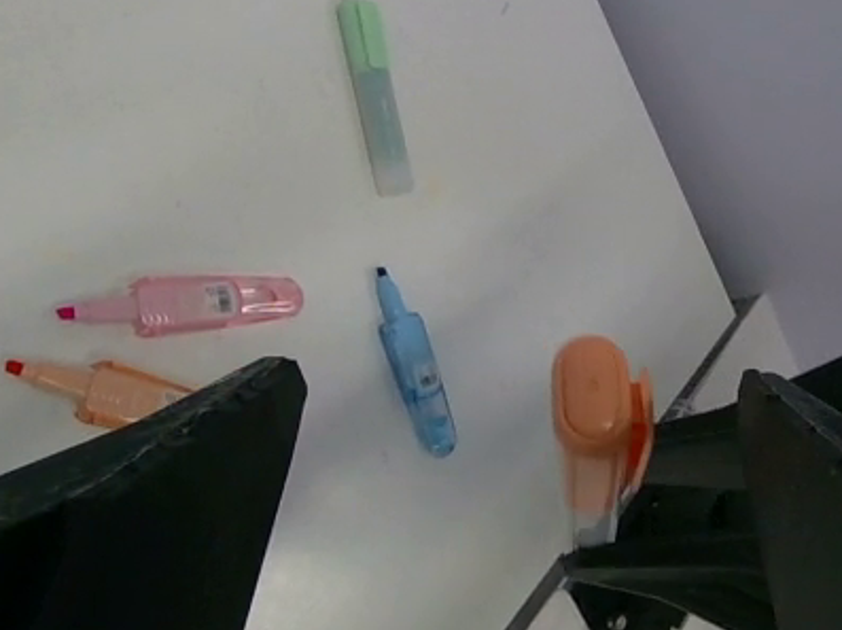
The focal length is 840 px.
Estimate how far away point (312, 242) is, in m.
0.450
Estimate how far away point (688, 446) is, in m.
0.212
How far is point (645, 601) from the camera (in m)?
0.577
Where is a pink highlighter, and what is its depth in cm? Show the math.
Pixel: (162, 304)
Opposite edges: (62, 306), (300, 306)
Size in the image = 300 − 62 = 238 px
Actual size ≈ 10.8 cm
Distance = focal length × actual size ÷ size in the image = 840 × 10.8 ÷ 238 = 38.1 cm
